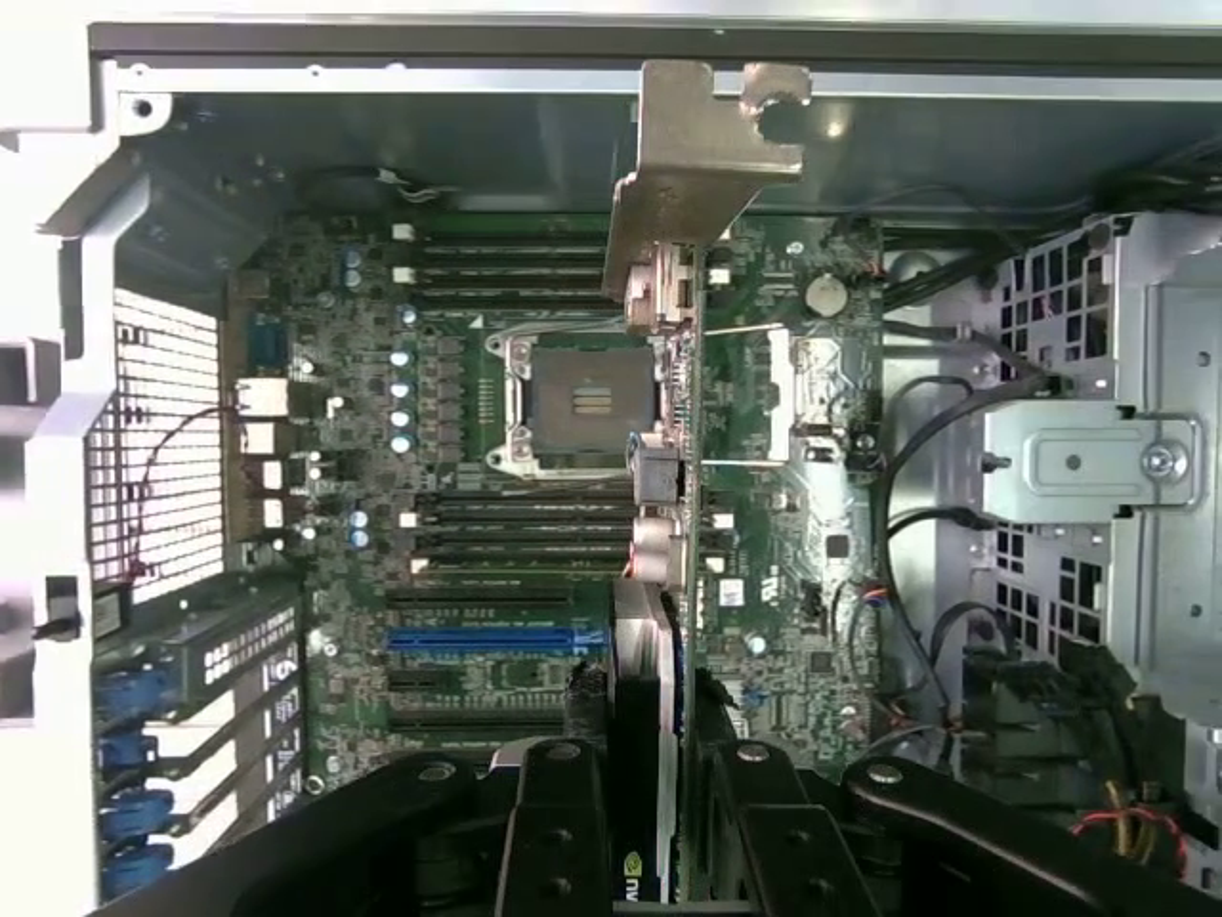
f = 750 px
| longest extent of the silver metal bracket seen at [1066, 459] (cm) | 9 |
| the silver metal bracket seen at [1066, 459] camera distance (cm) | 29 |
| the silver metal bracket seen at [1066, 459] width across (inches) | 2 |
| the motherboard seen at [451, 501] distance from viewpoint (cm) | 37 |
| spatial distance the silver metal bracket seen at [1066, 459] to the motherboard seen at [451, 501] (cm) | 27 |
